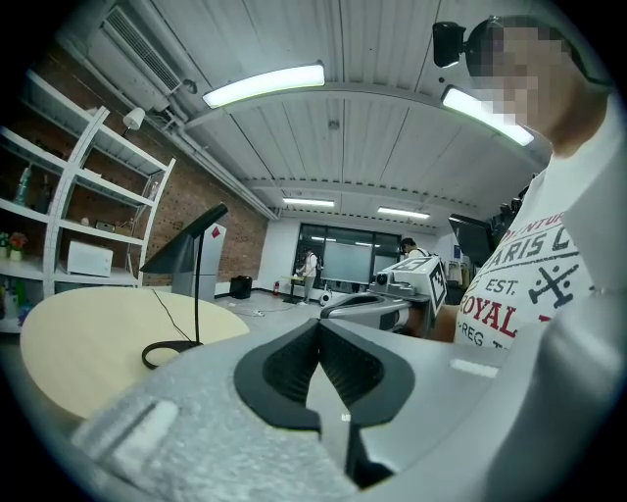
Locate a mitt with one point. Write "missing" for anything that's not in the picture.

missing

Of the lamp @ (177, 254) and the spot at (419, 166), which sits deeper in the scene? Write "missing" for anything that's not in the picture.

The spot at (419, 166)

Compute the depth of the spot at (414, 174) in camera coordinates.

2.06 m

For this photo, is the spot at (211, 338) or the spot at (231, 266) closer to the camera?

The spot at (211, 338)

